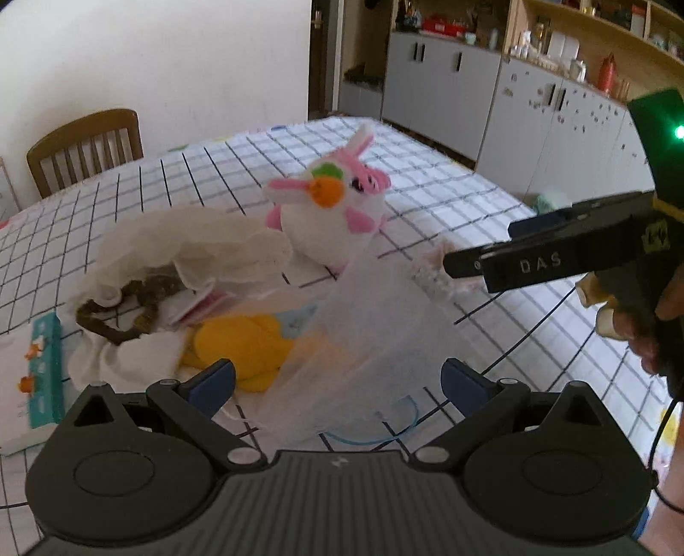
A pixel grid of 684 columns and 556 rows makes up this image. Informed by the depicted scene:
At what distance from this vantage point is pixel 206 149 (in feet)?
1.518

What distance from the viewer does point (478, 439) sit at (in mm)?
63

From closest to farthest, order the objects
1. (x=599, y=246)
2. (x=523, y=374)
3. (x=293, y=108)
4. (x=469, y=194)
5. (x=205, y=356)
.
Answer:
(x=599, y=246) < (x=205, y=356) < (x=523, y=374) < (x=469, y=194) < (x=293, y=108)

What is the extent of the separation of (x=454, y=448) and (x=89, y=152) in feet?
4.029

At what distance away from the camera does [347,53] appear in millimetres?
2460

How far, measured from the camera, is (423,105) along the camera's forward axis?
206.3cm

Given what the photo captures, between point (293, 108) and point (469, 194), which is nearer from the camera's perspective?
point (469, 194)

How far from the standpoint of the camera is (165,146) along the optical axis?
39.23 inches

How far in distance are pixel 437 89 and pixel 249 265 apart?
227.2cm

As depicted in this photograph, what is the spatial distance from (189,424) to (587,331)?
330 millimetres

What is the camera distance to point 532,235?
15.0 cm

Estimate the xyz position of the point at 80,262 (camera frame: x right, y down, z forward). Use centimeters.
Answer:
(-28.7, -2.4, 26.9)

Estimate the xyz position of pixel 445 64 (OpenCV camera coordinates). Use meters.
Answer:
(0.728, -1.502, 1.721)

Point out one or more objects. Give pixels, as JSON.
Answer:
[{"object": "clear bag", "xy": [376, 338]}]

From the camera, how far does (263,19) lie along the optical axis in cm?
86.8

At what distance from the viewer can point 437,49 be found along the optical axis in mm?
1702

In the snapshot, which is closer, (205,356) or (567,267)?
(567,267)

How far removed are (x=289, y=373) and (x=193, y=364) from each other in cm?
6.4
